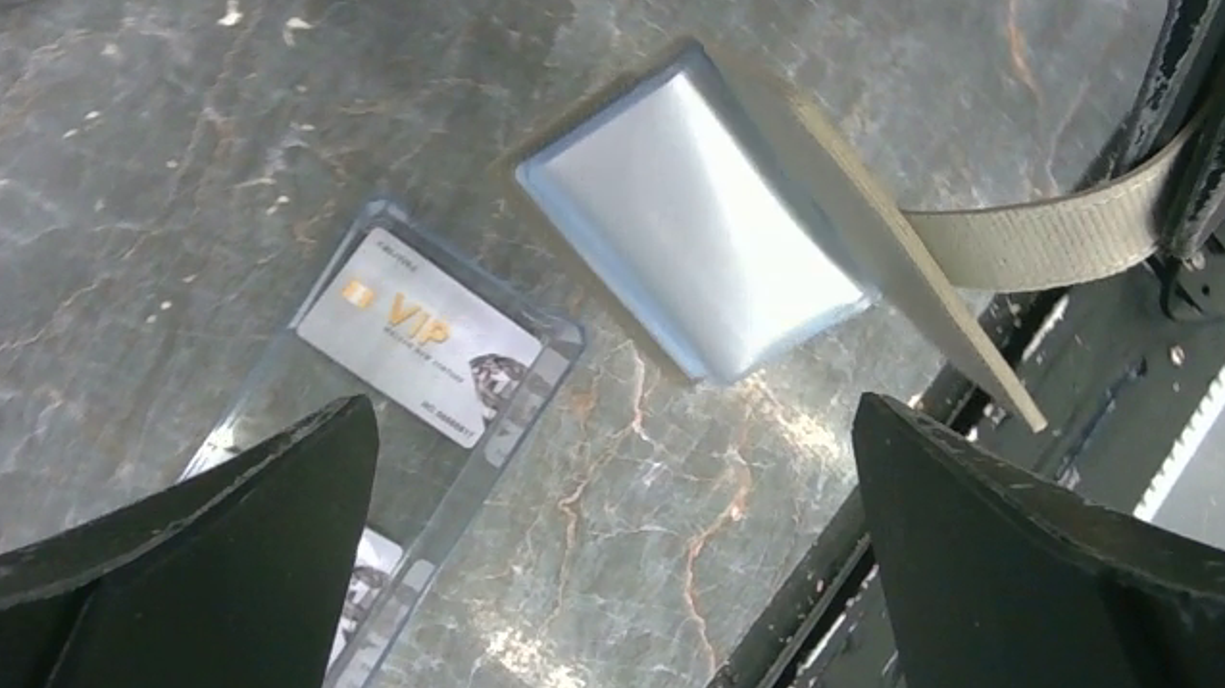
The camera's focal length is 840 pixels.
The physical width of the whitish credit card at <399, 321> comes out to 0.054 meters.
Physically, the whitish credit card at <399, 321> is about 0.085 meters in length.
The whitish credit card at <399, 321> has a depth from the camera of 0.341 meters.
